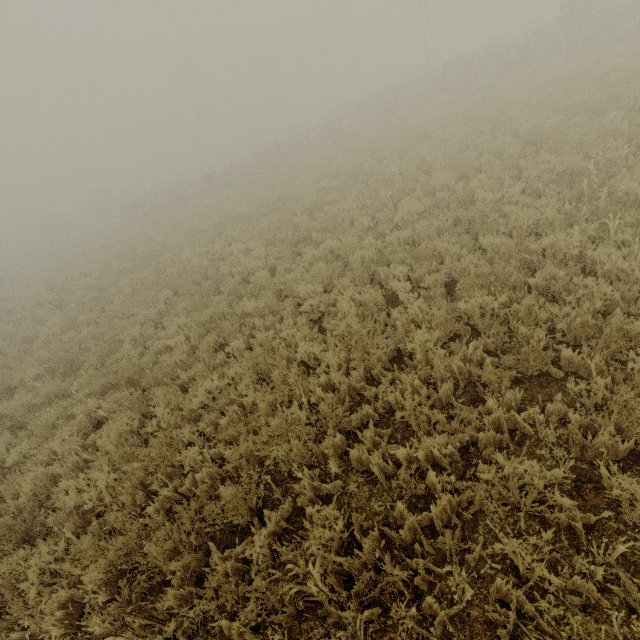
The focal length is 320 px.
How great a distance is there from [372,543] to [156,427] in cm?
402

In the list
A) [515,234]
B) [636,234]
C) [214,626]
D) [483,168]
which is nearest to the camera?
[214,626]

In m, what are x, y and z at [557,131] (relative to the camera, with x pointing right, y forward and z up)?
(7.04, 9.48, 5.59)

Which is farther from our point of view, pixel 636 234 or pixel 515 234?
pixel 515 234

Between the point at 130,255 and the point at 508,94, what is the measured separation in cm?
2024

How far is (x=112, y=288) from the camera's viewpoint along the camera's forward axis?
12.8m

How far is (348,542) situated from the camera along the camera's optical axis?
10.9 feet

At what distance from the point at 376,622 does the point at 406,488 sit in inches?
43.9

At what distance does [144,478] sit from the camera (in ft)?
15.4

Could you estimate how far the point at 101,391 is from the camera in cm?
741

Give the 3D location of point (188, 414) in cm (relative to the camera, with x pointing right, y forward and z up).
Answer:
(-230, 559, -165)

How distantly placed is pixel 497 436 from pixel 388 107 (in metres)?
26.4

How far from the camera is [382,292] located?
6672 millimetres

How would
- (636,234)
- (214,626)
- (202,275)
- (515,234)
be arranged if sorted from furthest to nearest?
(202,275), (515,234), (636,234), (214,626)

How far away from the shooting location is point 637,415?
2.88 meters

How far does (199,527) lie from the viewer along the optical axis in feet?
12.1

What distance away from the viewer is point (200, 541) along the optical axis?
3.64m

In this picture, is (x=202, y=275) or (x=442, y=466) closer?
(x=442, y=466)

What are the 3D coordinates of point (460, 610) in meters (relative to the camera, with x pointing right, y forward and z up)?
(1.17, 2.65, -2.41)

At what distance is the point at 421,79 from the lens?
26.6 meters

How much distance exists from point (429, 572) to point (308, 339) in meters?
3.53

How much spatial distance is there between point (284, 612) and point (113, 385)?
19.4 feet

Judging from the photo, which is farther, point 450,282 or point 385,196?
point 385,196
